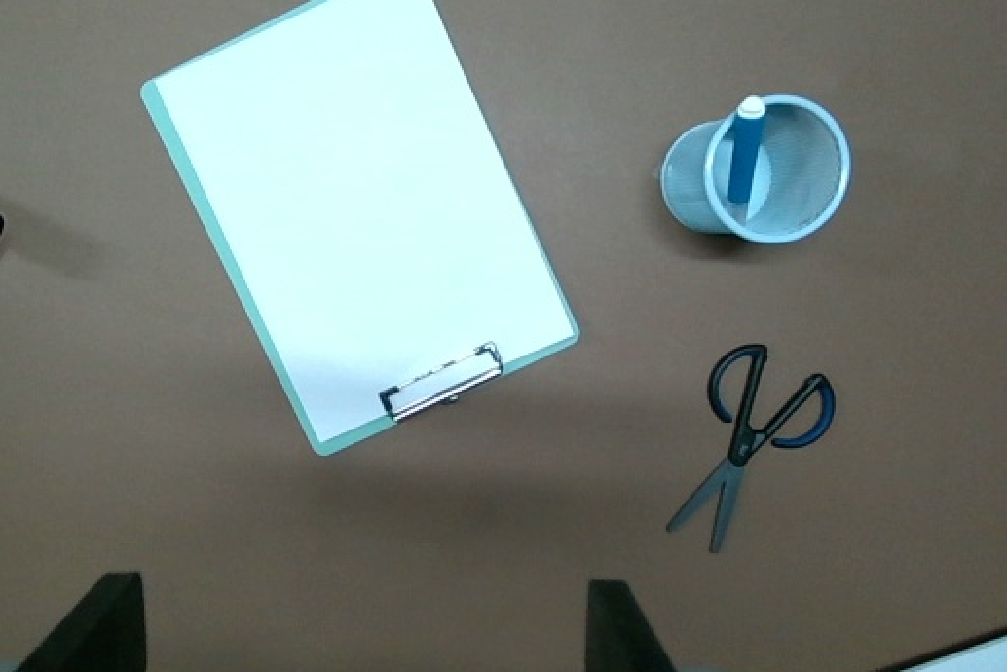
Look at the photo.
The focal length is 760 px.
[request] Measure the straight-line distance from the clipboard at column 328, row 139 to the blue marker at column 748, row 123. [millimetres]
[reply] roughly 285 mm
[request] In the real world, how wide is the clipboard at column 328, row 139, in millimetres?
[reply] roughly 220 mm
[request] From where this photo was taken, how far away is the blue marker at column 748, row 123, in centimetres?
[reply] roughly 43.9 cm
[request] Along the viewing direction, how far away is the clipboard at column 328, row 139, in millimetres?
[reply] roughly 554 mm
